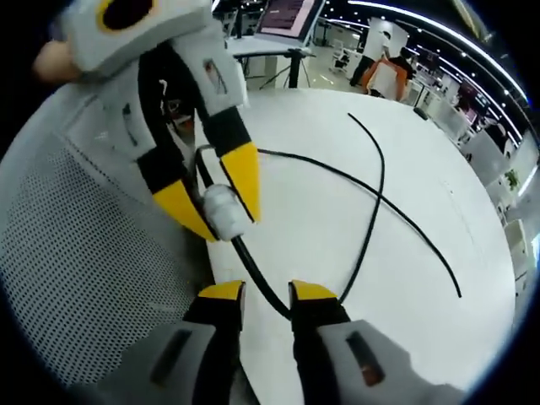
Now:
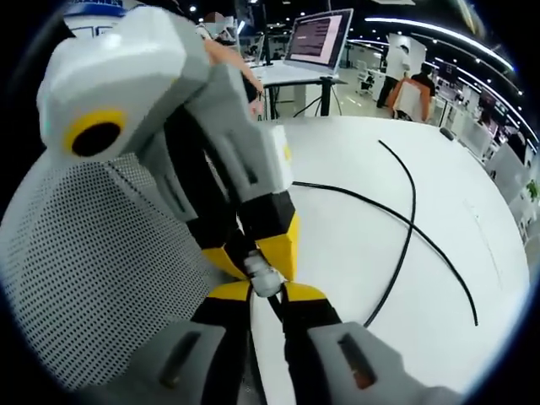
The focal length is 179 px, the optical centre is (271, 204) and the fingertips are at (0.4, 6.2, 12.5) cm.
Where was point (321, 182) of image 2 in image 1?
[286, 151]
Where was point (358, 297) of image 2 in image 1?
[328, 267]
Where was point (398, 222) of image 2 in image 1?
[366, 192]
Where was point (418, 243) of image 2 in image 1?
[387, 213]
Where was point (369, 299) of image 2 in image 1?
[342, 271]
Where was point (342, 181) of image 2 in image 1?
[308, 151]
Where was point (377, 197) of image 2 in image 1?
[345, 168]
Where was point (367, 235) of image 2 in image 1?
[333, 204]
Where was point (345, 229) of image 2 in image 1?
[311, 197]
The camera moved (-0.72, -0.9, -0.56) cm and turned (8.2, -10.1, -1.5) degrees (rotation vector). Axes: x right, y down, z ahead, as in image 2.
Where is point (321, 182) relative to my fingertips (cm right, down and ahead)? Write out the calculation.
In image 1: (286, 151)
Lens distortion: small
Corrected for the turn = (286, 151) rotated by (-8.2, 10.1, 1.5) degrees = (319, 178)
Disparity in y = 178 - 182 = -4 px, too small to triangulate
Depth by eye ≈ 31.6 cm
Right of the camera ≈ 9.1 cm
Down from the camera ≈ -4.0 cm
Offset = (right, down, depth) - fingertips = (9.1, -4.0, 31.6) - (0.4, 6.2, 12.5) = (8.7, -10.2, 19.1) cm
Would the fingertips close on that exact spot? no
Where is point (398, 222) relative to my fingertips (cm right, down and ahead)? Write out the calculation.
In image 1: (366, 192)
Lens distortion: too large to triangulate
Depth by eye ≈ 24.8 cm
Right of the camera ≈ 21.8 cm
Down from the camera ≈ 3.1 cm
Offset = (right, down, depth) - fingertips = (21.8, 3.1, 24.8) - (0.4, 6.2, 12.5) = (21.4, -3.1, 12.3) cm
Would the fingertips close on that exact spot? no
